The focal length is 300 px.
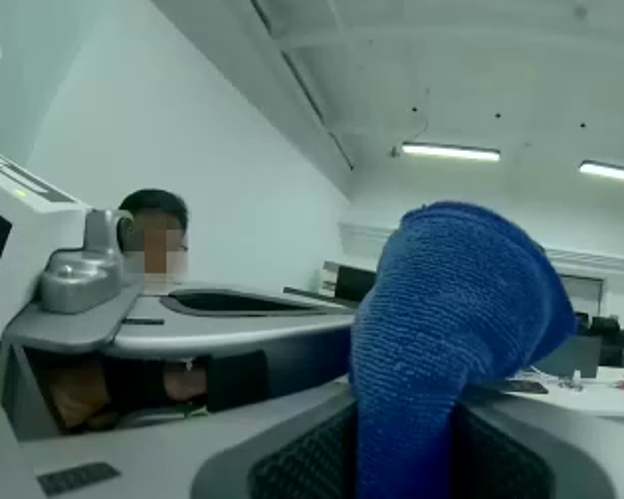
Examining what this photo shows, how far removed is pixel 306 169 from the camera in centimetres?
384.7

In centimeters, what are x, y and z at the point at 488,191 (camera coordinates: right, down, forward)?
(265.6, -90.9, 396.4)

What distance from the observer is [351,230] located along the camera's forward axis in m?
4.811

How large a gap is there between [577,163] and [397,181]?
2885 millimetres

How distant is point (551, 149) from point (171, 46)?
14.366ft

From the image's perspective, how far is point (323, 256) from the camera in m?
4.385

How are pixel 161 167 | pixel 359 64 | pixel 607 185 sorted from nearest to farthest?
pixel 161 167
pixel 359 64
pixel 607 185

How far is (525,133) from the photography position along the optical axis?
2967 mm

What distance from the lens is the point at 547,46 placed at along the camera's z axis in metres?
1.765

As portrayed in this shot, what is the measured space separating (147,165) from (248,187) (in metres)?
1.070

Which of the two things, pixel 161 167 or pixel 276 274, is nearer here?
pixel 161 167

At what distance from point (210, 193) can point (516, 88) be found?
3212 mm

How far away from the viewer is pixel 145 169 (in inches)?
79.78

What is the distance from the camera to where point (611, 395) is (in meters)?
0.844

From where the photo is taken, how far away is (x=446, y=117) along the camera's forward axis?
3.378 meters

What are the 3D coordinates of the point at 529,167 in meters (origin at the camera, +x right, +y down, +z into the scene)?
(3.241, -1.277, 3.617)

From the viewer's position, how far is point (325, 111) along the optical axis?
405.4 cm

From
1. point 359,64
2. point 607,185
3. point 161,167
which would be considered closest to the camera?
point 161,167

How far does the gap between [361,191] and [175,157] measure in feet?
11.228

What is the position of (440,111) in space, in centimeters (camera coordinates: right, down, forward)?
(154.6, -176.6, 329.7)

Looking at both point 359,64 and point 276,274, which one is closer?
point 359,64

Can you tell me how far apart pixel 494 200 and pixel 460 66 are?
2.248 meters

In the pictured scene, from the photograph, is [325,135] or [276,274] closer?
[276,274]
